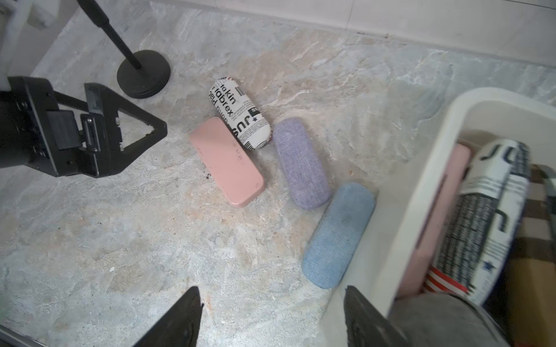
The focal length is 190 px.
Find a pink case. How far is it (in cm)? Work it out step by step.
Location: (236, 175)
Endpoints: (200, 124), (253, 199)
Size in pixels = √((253 - 200)² + (199 - 124)²) = 92 px
Physical size ≈ 16.9 cm
Distance = focal length × physical size / size in pixels = 190 × 16.9 / 92 = 34.9 cm
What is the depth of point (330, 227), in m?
0.29
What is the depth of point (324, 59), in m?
0.43
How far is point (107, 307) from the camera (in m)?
0.32
